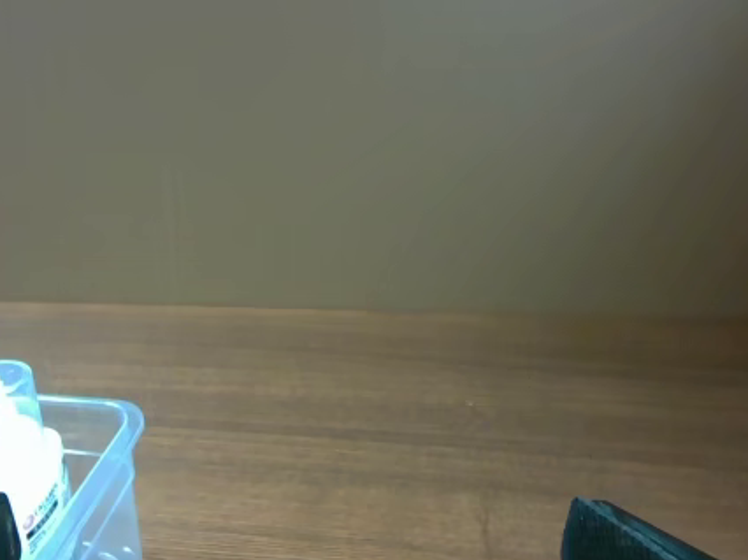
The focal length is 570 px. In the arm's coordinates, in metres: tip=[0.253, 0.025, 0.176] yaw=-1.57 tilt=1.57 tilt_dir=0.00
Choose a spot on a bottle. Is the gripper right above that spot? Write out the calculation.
Bottle: pixel (13, 462)
Spot straight below the gripper: below the picture
Error right in the picture: about -0.123 m
Error up in the picture: about 0.116 m
Picture right, in the arm's axes = (cos(yaw), sin(yaw)) = (cos(-1.57), sin(-1.57)) = (0.001, -1.000)
Picture up, in the arm's axes = (-sin(yaw), cos(yaw)) = (1.000, 0.001)
Move = error right * picture right + error up * picture up = -0.123 * (0.001, -1.000) + 0.116 * (1.000, 0.001) = (0.116, 0.123) m
Target = tip + move = (0.253, 0.025) + (0.116, 0.123) = (0.369, 0.148) m
Distance to move = sqrt(0.116^2 + 0.123^2) = 0.169 m
Lined up (within 0.02 m)? 0.169 >= 0.02, so no
